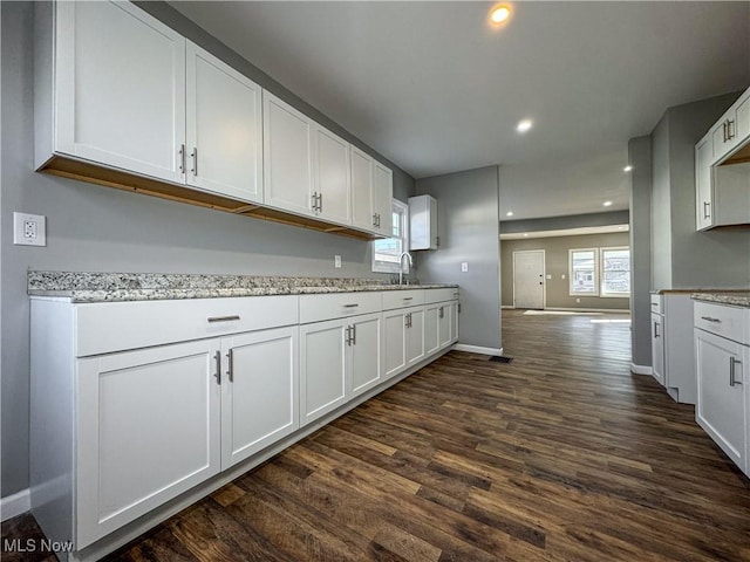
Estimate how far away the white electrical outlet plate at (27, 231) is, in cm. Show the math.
Edges: (29, 213), (29, 246)
True size ≈ 13.1 cm
Size in pixels = 246 − 213 = 33 px
Focal length ≈ 300 px
Depth = focal length × true size ÷ size in pixels = 300 × 13.1 ÷ 33 = 119.1 cm
